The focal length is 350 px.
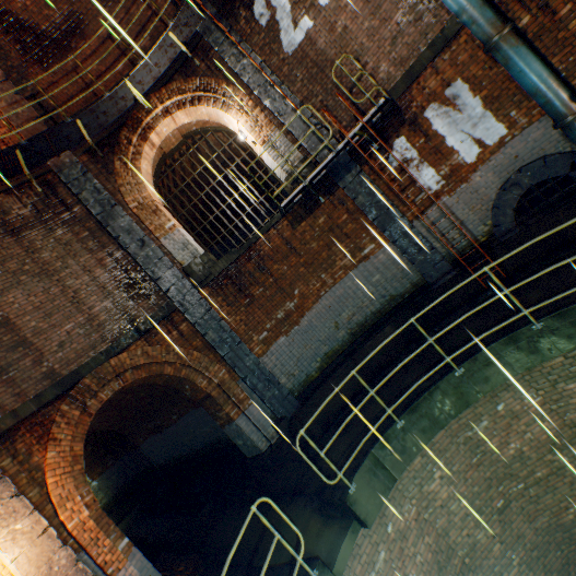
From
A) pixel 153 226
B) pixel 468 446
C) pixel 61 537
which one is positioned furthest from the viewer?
pixel 153 226

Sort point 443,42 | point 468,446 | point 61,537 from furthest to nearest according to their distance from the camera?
point 443,42 > point 468,446 > point 61,537

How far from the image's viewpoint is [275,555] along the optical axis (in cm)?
605

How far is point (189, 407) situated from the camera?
11432mm

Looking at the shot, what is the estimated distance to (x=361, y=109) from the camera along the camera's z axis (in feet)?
29.3

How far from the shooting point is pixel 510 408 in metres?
6.78

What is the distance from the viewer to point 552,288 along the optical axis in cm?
648

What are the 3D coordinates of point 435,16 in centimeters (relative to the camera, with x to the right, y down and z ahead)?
(302, -559, 755)

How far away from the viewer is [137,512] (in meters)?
16.4

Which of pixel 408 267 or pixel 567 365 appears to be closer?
pixel 567 365

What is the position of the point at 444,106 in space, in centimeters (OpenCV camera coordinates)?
(350, -408, 822)

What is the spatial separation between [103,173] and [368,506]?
33.2ft

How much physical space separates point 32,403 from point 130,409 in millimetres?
7594

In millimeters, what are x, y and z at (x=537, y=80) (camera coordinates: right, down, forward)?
(4529, -3786, 6780)

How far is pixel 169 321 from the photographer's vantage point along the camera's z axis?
901 cm

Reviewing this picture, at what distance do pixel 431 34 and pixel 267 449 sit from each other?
33.5 feet

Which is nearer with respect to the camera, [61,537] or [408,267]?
[61,537]

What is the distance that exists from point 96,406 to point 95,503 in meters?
1.89

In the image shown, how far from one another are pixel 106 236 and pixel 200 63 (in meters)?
5.43

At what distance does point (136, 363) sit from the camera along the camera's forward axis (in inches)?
321

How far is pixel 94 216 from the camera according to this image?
912 cm

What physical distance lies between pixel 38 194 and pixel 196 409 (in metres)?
7.73
